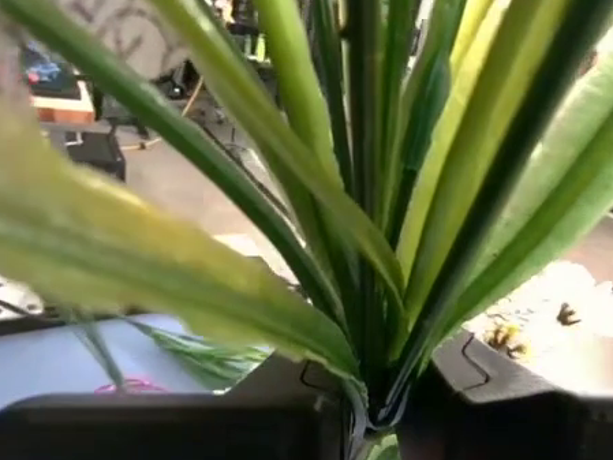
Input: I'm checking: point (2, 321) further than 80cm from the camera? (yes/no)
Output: no
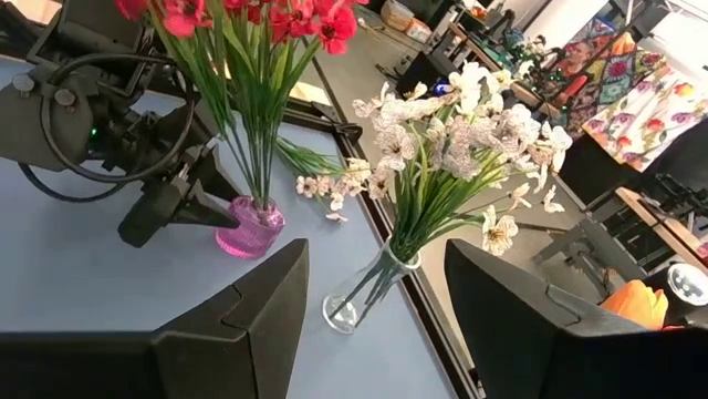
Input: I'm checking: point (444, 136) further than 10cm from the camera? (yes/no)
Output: yes
